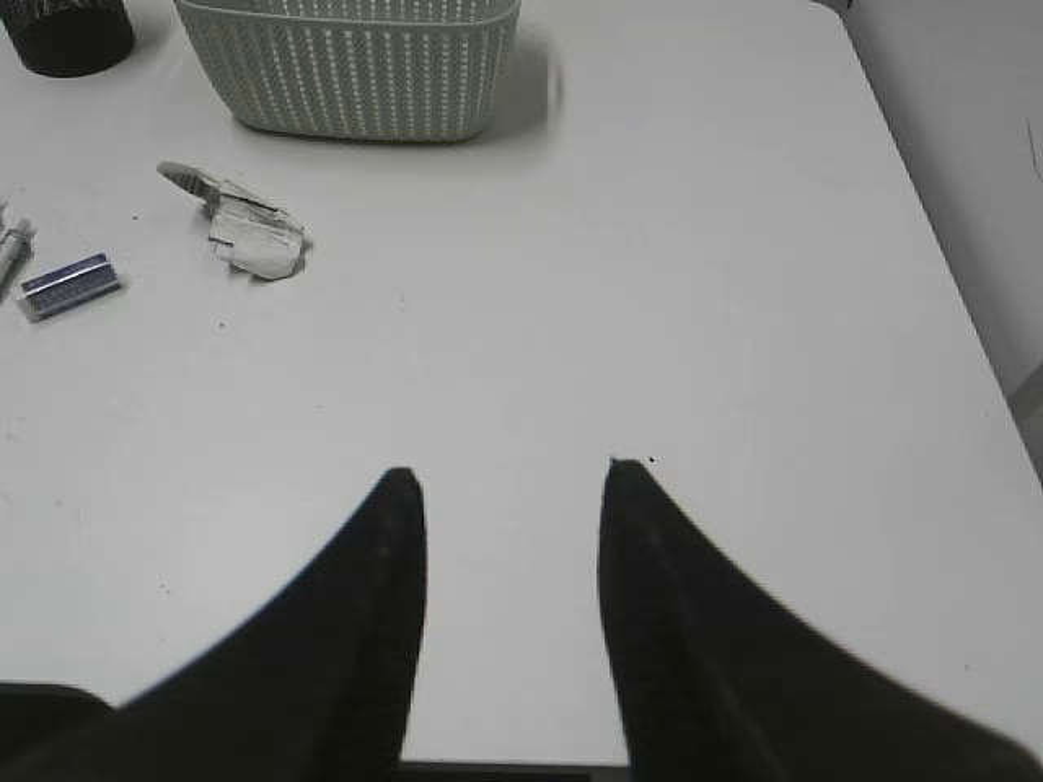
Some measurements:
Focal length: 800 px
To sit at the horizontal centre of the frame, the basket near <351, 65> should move right.
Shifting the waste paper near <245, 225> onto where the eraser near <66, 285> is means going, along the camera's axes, 7.7 cm to the left, 3.8 cm down and 4.2 cm back.
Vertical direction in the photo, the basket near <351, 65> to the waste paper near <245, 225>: down.
